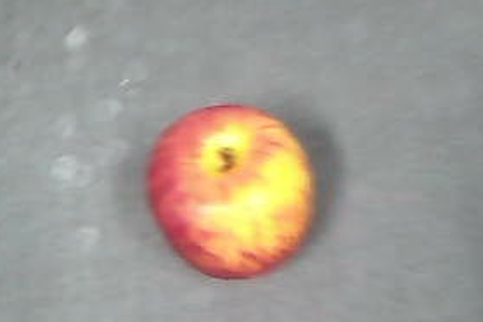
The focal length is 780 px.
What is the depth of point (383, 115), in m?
0.394
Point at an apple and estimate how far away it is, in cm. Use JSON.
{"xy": [229, 172], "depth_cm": 33.7}
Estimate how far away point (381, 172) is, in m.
0.381
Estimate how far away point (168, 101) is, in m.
0.436
